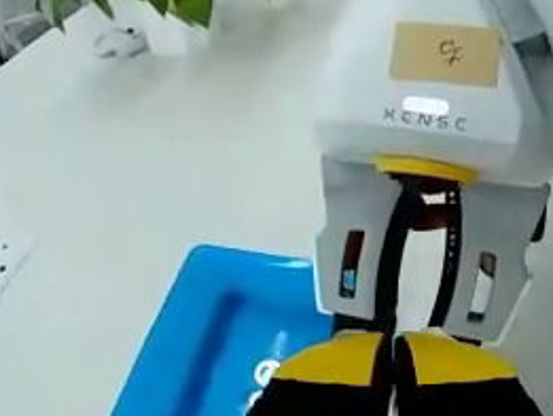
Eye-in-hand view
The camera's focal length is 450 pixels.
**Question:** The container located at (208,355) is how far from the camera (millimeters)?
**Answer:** Maybe 307 millimeters.

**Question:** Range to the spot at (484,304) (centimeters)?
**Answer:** Around 15.1 centimeters.

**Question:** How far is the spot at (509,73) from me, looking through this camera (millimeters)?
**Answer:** 86 millimeters, roughly.

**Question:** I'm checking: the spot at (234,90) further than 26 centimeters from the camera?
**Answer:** Yes.

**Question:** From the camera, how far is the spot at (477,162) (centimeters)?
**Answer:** Approximately 9.2 centimeters.

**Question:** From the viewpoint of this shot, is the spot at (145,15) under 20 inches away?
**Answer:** No.

